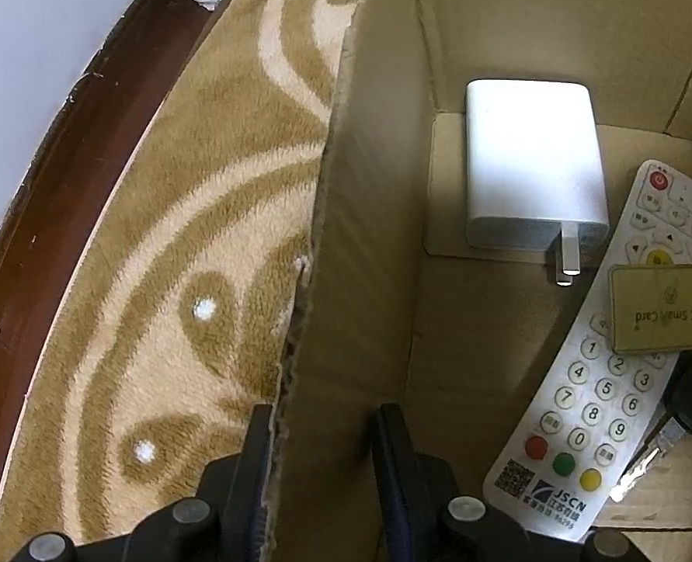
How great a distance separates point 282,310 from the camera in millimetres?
210

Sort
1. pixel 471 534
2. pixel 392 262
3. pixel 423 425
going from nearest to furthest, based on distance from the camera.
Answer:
pixel 471 534 < pixel 392 262 < pixel 423 425

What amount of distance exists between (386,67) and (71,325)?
227 millimetres

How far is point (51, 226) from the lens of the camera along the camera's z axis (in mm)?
889

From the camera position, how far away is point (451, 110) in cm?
19.4

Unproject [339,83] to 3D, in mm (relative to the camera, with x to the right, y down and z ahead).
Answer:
(-1, -40, 92)

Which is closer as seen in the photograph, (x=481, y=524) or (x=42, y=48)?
(x=481, y=524)

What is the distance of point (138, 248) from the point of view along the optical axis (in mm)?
245

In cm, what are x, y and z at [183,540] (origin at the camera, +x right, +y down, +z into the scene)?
(-2.6, 4.2, 6.5)

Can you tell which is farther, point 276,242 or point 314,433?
point 276,242

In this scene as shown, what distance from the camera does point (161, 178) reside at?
10.13 inches

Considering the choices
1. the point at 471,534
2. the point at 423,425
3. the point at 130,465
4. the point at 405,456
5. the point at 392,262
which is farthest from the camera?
the point at 130,465

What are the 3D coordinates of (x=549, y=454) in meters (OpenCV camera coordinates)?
(0.067, 0.056, 0.140)

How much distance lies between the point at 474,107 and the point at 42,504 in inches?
11.75

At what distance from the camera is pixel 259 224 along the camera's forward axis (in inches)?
8.94

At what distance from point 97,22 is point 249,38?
2.787ft

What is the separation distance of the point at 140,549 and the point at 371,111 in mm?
101

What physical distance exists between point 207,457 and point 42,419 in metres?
0.119

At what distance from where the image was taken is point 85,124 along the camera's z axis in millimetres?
900

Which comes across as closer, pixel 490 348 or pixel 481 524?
pixel 481 524

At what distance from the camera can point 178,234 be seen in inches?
9.45

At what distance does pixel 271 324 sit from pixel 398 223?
9.3 cm

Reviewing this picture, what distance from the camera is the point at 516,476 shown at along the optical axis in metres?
0.140
